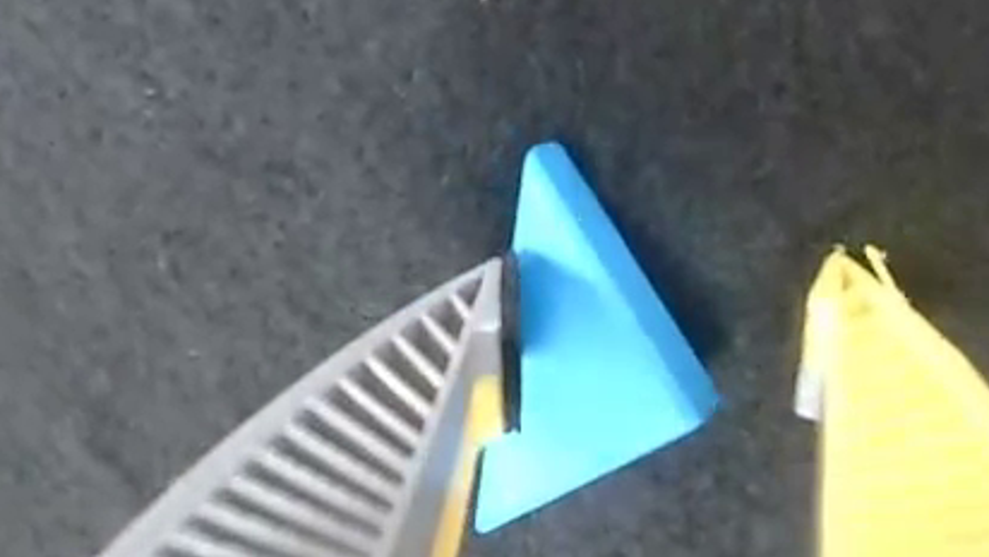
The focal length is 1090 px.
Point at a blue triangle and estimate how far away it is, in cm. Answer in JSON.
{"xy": [615, 385], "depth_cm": 11.2}
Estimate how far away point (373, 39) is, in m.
0.112
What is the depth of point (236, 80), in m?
0.119
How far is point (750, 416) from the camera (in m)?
0.114
